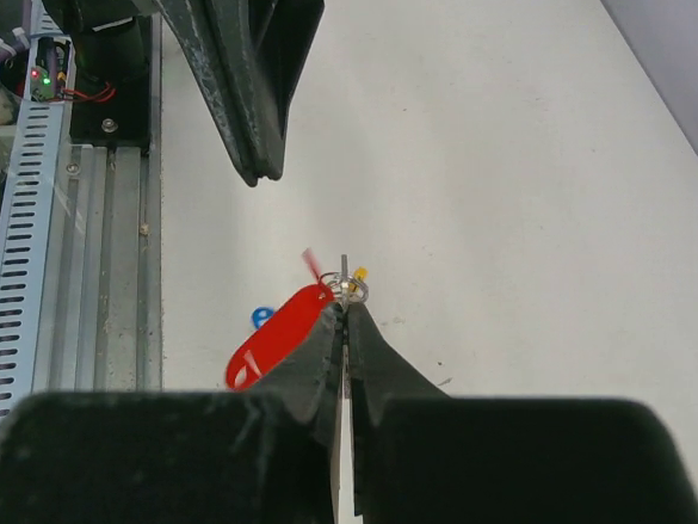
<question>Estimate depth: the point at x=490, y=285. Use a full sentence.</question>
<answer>The point at x=490, y=285 is at a depth of 46.4 centimetres.</answer>
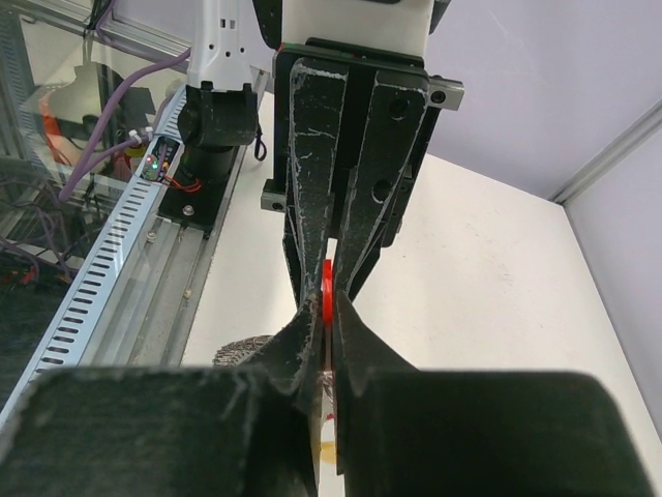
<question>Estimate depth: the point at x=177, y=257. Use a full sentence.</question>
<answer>The point at x=177, y=257 is at a depth of 48.5 centimetres.</answer>
